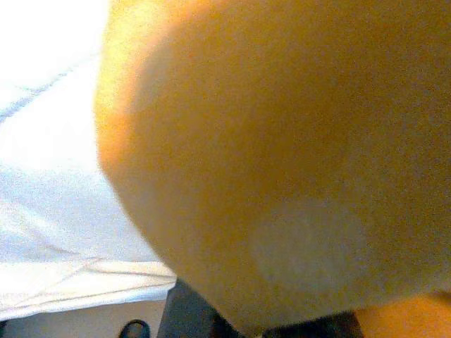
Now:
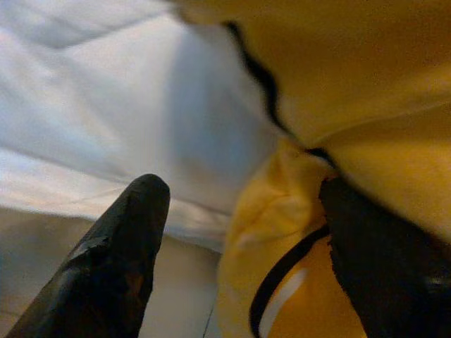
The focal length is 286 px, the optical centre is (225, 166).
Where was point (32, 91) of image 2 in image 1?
out of view
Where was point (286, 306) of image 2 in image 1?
out of view
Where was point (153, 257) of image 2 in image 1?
on the gripper
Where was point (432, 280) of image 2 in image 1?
on the gripper
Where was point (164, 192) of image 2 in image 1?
on the gripper
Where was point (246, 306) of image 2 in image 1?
out of view
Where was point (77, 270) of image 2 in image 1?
on the gripper
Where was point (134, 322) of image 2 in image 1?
on the gripper
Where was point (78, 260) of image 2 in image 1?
on the gripper
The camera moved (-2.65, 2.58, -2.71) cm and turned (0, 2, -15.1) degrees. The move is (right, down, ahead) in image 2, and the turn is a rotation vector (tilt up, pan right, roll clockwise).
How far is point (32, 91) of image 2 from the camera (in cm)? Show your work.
In image 1: out of view, so can't triangulate
Depth by eye ≈ 13.3 cm
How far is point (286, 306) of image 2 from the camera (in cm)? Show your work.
In image 1: out of view, so can't triangulate
Depth by eye ≈ 10.9 cm
